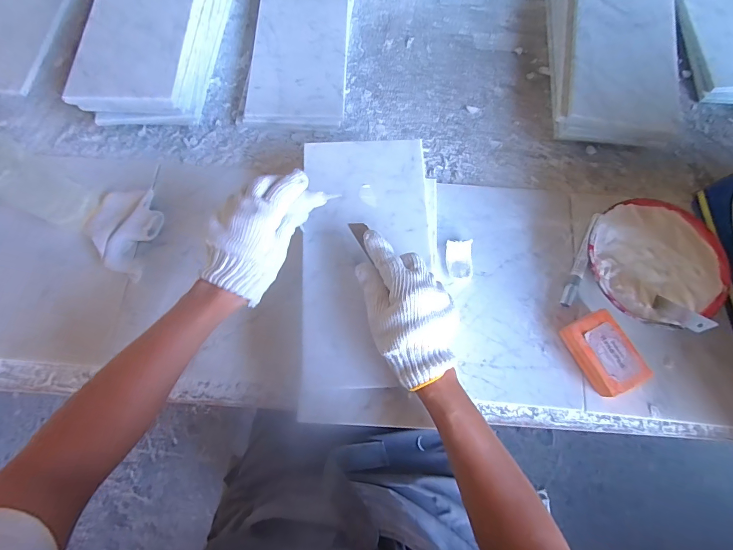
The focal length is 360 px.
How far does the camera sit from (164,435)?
3.875 ft

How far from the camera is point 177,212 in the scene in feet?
1.727

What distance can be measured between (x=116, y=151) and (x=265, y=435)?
19.84 inches

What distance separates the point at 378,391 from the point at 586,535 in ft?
3.779

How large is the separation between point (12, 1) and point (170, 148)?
46.3 cm

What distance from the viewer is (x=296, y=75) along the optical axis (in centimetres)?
58.2

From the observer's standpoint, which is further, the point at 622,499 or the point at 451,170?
the point at 622,499

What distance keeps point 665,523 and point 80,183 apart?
5.533ft

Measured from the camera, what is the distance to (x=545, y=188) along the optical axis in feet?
1.792

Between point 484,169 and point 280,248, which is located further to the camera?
point 484,169

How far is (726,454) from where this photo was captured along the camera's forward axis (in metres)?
1.149

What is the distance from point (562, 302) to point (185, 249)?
518 millimetres

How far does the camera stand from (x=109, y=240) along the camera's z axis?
0.486m

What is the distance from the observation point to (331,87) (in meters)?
0.575

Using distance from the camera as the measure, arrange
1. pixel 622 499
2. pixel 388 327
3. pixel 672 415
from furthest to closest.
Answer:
1. pixel 622 499
2. pixel 672 415
3. pixel 388 327

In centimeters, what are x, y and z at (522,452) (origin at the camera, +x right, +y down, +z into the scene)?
(46.7, 53.1, 109.0)

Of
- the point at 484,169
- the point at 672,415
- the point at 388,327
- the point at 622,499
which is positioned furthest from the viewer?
the point at 622,499

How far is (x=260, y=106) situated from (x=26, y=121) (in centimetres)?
39.6

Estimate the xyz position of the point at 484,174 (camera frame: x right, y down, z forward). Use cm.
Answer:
(18.0, -15.4, 55.9)

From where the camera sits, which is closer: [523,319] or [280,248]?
[280,248]

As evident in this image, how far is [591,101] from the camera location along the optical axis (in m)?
0.529

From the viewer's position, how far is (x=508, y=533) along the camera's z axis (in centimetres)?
29.5

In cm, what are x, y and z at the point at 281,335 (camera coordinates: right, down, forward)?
(-11.2, 8.0, 48.2)
